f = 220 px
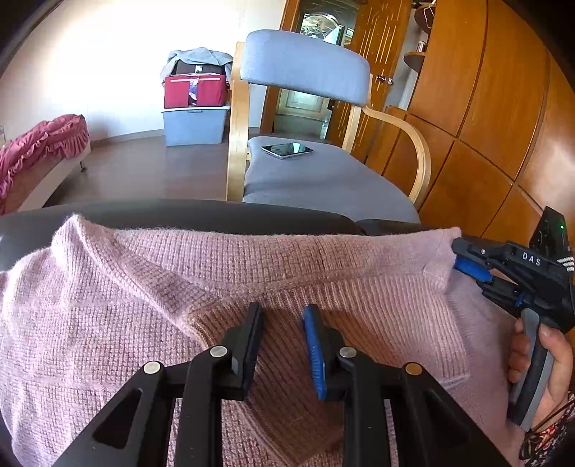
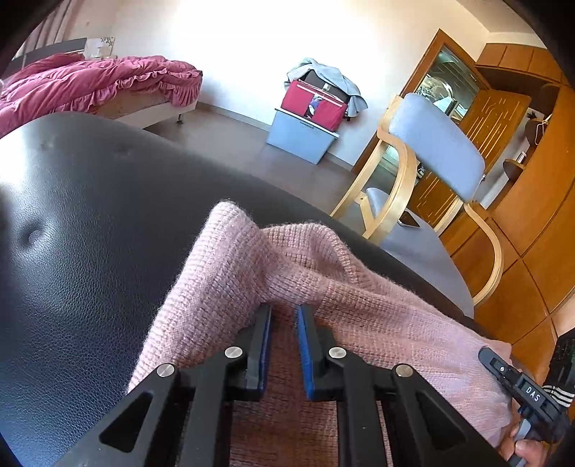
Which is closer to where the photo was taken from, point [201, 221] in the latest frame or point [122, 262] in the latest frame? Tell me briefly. Looks like point [122, 262] in the latest frame.
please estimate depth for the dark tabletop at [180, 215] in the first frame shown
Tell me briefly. About 18.9 cm.
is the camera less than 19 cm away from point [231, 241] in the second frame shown yes
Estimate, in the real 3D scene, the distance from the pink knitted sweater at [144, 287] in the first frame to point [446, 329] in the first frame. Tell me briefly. That's roughly 21.3 cm.
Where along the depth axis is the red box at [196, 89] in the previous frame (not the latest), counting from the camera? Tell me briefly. Estimated at 127.4 cm.
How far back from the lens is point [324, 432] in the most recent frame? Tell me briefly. 8.2 cm from the camera.
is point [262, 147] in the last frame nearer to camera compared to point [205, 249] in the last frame no
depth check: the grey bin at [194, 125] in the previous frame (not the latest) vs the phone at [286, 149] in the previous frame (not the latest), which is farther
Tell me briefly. The grey bin is farther.
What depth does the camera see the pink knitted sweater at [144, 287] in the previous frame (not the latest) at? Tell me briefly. 10.8 cm, roughly.
